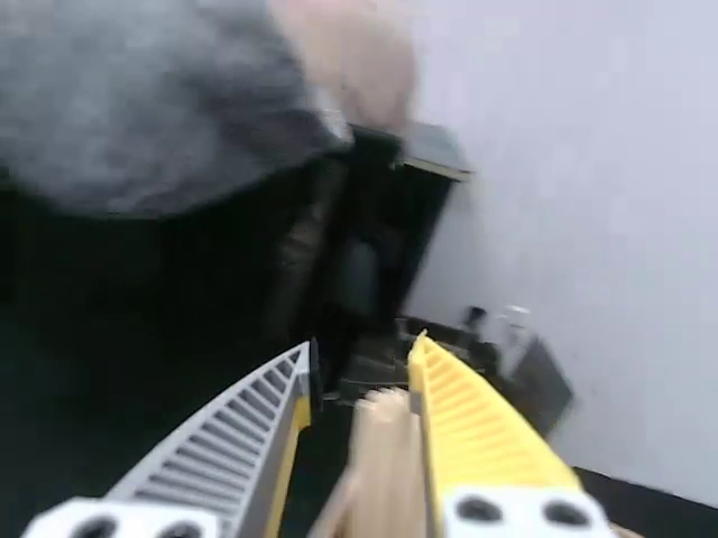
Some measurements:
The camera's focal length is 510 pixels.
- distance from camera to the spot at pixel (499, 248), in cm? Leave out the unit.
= 158.4
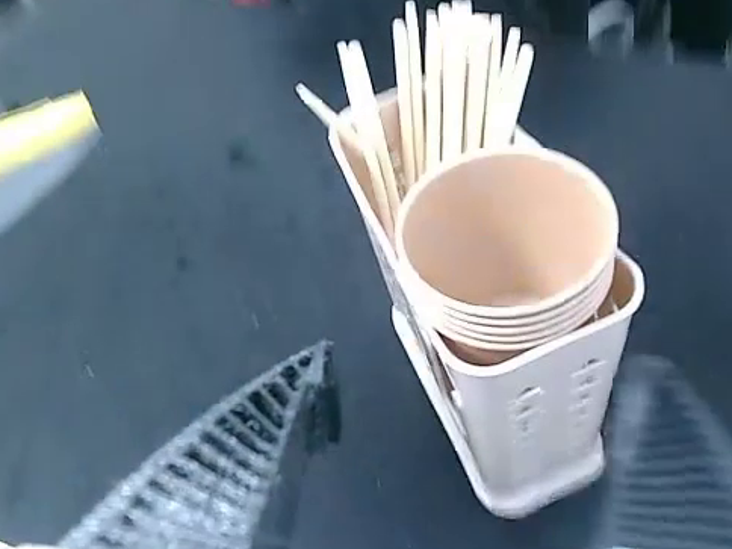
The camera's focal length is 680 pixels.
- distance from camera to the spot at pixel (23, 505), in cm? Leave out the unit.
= 40.8
